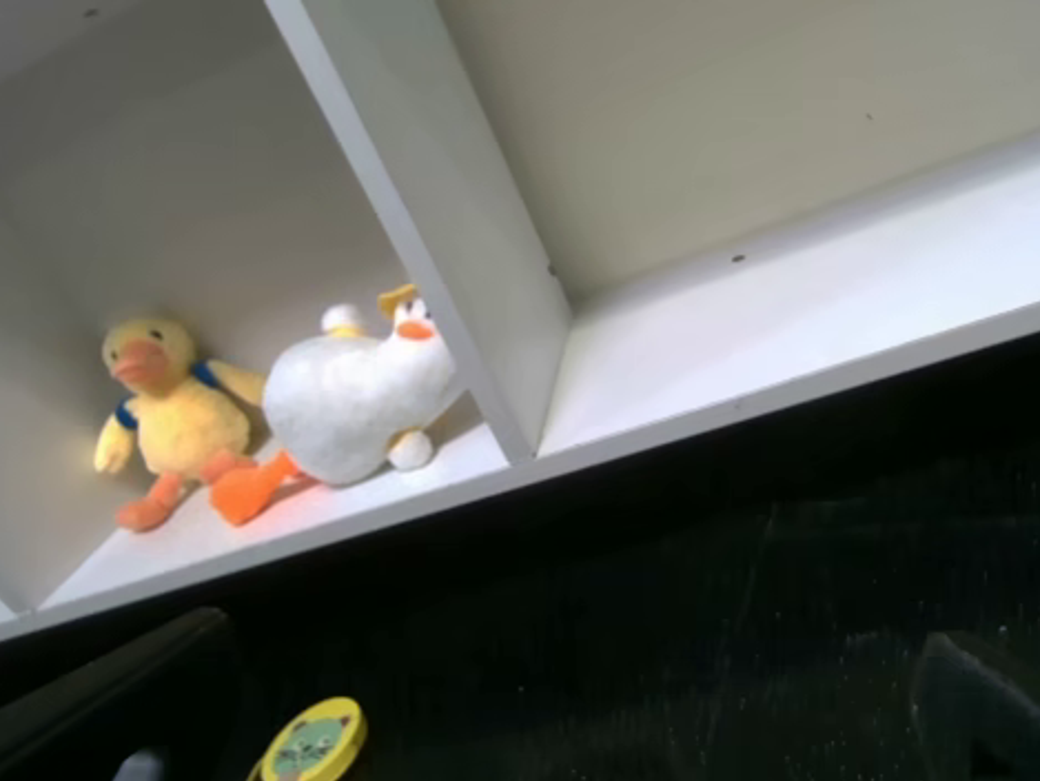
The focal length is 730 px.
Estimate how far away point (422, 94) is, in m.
0.340
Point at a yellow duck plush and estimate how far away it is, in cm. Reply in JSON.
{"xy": [187, 429], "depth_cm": 45.6}
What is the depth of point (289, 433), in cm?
37.2
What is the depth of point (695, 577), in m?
0.358
